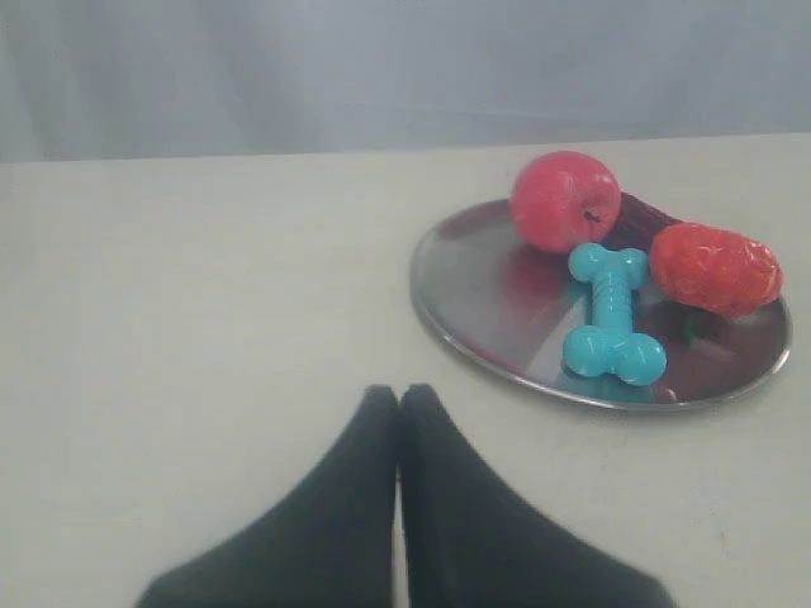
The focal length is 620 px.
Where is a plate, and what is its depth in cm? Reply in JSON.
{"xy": [502, 300], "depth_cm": 42.4}
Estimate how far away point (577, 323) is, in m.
0.40
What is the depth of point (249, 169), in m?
0.62
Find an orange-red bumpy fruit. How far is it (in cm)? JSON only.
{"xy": [719, 271], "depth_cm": 38.1}
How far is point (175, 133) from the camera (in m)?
0.96
